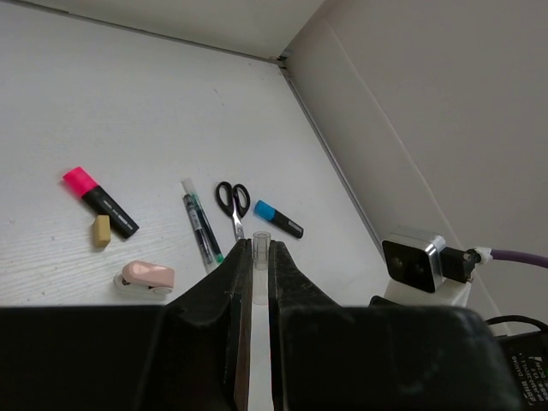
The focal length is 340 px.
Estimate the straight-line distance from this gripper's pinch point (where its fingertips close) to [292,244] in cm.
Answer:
45.6

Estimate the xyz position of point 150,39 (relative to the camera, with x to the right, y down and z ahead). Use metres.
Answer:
(-0.234, -0.317, 0.617)

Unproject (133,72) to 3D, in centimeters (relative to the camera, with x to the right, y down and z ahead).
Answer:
(-23.9, -23.0, 55.4)

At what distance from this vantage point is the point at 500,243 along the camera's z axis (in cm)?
67.4

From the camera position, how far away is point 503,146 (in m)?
0.645

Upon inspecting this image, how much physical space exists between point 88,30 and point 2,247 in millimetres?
385

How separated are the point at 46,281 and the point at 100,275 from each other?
0.052 m

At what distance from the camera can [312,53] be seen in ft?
2.920

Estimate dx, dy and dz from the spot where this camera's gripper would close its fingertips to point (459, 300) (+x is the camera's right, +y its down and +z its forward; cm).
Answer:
(13.6, 4.8, 8.7)

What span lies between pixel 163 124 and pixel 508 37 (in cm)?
63.9

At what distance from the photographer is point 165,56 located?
2.044 ft

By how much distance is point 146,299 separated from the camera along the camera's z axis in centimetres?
40.2

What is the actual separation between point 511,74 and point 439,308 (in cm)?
76.5

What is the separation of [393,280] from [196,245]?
29.7 cm

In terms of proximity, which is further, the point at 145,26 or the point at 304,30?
the point at 304,30

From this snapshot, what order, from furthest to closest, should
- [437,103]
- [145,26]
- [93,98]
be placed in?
[437,103]
[145,26]
[93,98]

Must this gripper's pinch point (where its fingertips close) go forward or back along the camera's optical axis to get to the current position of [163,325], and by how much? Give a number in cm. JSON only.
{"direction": "back", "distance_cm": 11.2}

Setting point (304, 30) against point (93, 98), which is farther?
point (304, 30)

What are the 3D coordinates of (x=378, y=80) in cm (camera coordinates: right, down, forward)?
(24.1, -30.7, 78.4)

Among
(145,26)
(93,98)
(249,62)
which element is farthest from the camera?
(249,62)

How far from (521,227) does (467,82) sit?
305 mm

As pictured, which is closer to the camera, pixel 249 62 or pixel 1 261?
pixel 1 261

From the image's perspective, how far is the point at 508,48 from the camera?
2.009 feet

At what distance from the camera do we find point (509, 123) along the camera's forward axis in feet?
2.072

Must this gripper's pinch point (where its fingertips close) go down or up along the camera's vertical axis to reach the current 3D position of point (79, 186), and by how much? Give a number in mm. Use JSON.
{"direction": "up", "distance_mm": 45}

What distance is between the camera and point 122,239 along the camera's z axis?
0.416 metres

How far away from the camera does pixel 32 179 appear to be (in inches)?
15.02
